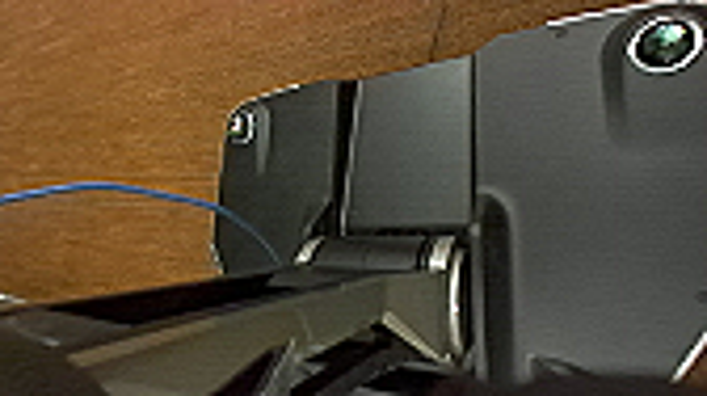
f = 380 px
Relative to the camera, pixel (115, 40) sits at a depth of 1.243 m.
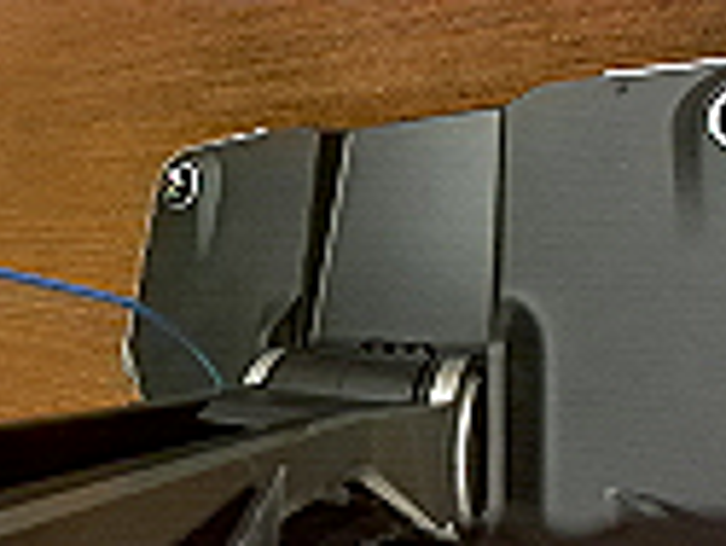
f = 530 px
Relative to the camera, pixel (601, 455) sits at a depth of 0.373 m.
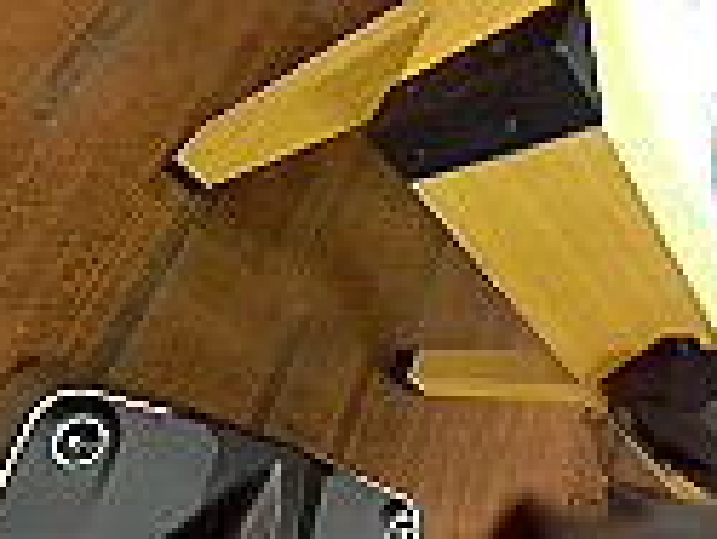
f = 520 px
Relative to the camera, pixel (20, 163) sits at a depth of 0.813 m.
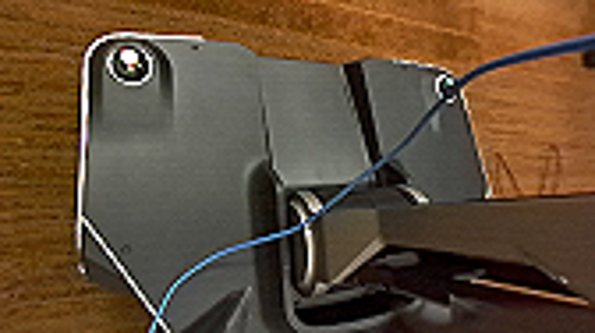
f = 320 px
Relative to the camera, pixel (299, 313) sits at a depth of 0.400 m.
